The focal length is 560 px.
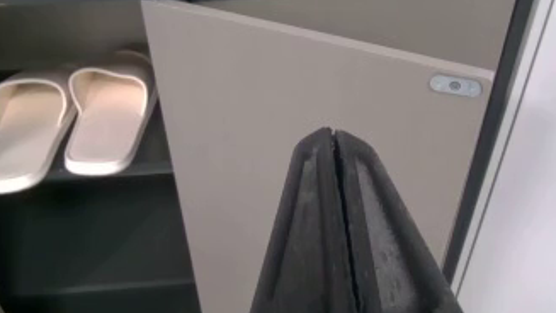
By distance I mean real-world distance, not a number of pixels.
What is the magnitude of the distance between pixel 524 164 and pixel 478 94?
0.629ft

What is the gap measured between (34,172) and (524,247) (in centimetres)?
40.5

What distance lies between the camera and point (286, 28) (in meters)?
0.272

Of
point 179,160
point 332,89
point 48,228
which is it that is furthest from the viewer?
point 48,228

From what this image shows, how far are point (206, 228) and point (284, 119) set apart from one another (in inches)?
5.50

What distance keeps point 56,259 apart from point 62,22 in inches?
9.44

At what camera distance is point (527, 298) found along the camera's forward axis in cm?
53.9

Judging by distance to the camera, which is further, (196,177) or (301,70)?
(196,177)

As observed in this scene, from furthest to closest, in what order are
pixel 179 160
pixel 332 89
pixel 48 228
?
pixel 48 228
pixel 179 160
pixel 332 89

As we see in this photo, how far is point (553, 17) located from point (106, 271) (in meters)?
0.461

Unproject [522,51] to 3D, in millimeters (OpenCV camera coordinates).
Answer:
(151, -64, 343)

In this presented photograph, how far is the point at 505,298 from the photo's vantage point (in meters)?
0.534

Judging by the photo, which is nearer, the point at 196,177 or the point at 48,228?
the point at 196,177

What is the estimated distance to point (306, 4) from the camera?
314 millimetres

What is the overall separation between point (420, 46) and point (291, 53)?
0.339 ft

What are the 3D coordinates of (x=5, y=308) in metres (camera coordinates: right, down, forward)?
(-0.270, 0.151, 0.554)

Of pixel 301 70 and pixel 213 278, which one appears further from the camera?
pixel 213 278

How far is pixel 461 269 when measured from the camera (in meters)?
0.491

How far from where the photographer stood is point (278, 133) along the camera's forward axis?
1.032 ft

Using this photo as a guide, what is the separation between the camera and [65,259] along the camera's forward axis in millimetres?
583

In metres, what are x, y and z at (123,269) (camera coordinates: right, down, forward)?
(-0.158, 0.116, 0.572)

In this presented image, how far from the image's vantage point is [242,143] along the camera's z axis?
1.094ft

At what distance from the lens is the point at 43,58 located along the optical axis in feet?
1.870
